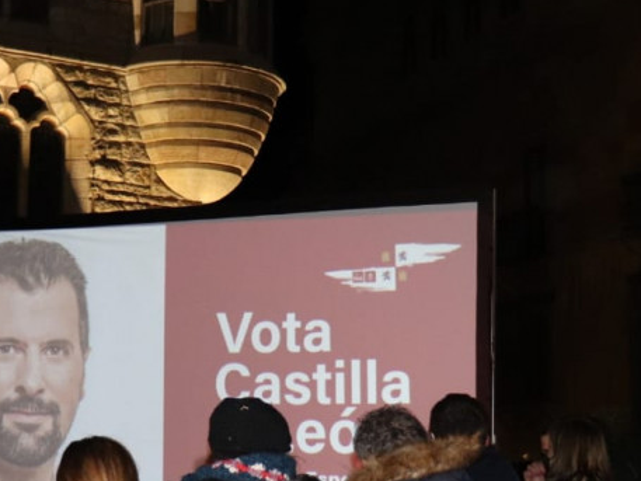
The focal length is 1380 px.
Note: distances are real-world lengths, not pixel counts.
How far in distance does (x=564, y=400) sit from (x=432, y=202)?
58.4 ft

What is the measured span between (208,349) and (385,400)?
94 centimetres

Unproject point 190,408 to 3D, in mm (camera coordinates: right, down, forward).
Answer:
(-637, 821, 6663)

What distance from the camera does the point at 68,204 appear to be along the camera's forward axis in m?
17.8

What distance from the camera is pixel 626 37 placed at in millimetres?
23162

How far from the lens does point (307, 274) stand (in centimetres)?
658

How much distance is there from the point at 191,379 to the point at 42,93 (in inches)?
465

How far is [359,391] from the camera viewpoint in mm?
6393

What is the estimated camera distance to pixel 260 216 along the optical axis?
671cm

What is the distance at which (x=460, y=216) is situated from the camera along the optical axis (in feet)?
20.7

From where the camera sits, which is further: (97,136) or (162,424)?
(97,136)

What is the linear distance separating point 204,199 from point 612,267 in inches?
318

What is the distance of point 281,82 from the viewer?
18.3 metres

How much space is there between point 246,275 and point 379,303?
0.70m

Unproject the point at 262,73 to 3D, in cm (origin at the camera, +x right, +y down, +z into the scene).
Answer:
(-74, -210, 1772)

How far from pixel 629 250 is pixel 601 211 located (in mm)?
1105

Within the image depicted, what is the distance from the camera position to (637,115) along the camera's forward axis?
74.3ft

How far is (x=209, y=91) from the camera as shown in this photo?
57.6 feet

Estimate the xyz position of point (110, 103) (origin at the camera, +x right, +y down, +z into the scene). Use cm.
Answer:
(-276, -179, 1814)
